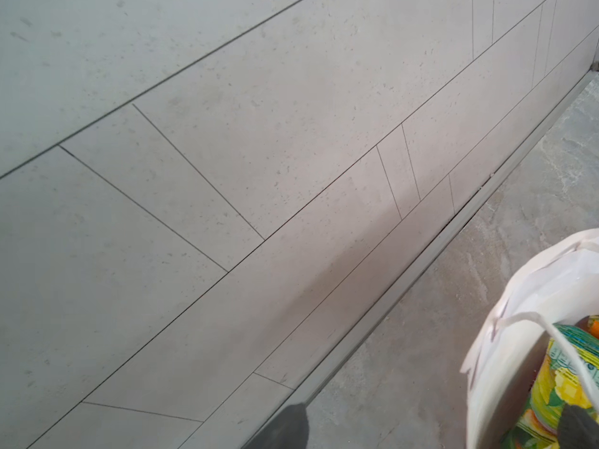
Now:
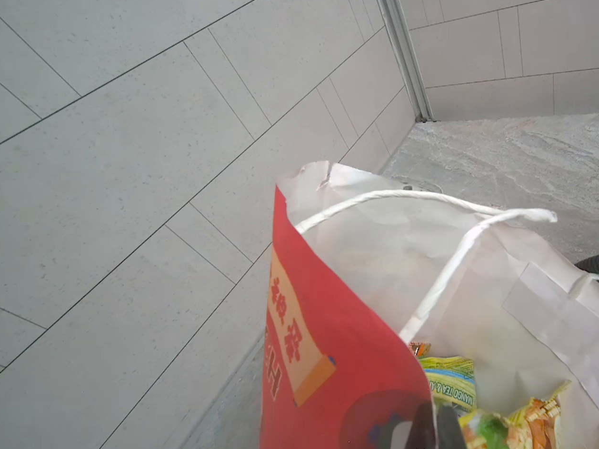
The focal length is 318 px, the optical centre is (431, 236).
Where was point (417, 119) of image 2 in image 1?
[593, 66]
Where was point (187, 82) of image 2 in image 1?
out of view
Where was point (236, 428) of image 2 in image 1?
[388, 371]
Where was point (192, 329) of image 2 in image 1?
[360, 257]
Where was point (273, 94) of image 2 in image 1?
[509, 3]
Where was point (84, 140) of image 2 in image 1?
[350, 24]
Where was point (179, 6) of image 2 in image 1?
out of view
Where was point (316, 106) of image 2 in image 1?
[532, 29]
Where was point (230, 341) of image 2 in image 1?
[380, 273]
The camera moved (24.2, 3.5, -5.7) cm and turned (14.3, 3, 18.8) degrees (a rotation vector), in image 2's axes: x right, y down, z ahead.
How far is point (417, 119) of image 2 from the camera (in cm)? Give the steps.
Match in image 1: (593, 66)
Lens distortion: small, but non-square pixels can throw off triangulation
Estimated depth ~ 82.1 cm
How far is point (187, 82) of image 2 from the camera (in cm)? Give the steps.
Match in image 1: out of view, so can't triangulate
Estimated depth ~ 39.4 cm
